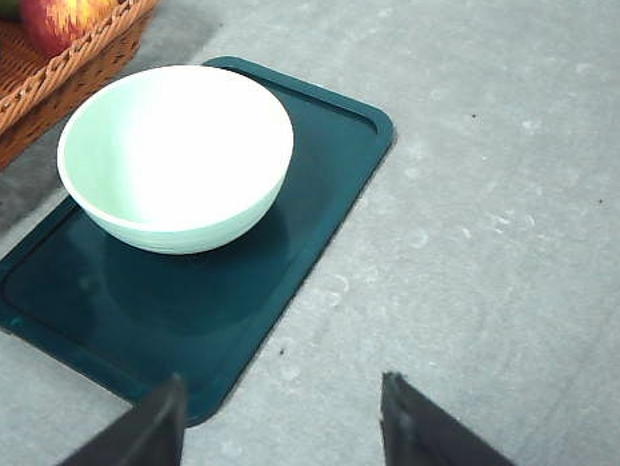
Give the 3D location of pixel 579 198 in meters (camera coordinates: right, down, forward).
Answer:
(0.179, -0.023, 0.414)

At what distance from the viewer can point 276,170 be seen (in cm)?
34.1

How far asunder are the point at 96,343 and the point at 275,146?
6.01 inches

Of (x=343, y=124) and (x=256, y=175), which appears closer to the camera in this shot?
(x=256, y=175)

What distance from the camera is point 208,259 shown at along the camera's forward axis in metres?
0.370

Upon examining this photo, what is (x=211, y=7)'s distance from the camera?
533mm

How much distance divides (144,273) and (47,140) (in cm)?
14.4

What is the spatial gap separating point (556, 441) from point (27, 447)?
27.1 cm

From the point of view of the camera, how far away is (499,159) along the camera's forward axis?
434 mm

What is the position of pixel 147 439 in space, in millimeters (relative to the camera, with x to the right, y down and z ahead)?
(-26, 33, 94)

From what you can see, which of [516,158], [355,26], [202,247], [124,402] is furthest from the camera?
[355,26]

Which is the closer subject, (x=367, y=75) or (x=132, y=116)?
(x=132, y=116)

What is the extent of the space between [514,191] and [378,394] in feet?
0.582

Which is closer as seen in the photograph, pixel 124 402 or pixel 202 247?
pixel 124 402

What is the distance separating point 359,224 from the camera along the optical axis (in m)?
0.394

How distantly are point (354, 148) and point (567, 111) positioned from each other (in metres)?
0.167

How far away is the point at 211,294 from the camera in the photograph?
0.354 metres

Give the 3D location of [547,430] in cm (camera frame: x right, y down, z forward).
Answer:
(12.3, 10.2, 31.7)

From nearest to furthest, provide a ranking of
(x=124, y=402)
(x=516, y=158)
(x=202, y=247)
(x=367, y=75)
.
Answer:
(x=124, y=402), (x=202, y=247), (x=516, y=158), (x=367, y=75)

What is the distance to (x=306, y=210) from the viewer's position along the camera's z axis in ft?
1.297

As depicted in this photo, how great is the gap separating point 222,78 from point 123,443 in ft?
1.065

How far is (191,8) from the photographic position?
0.531 metres

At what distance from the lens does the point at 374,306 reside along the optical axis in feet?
1.174
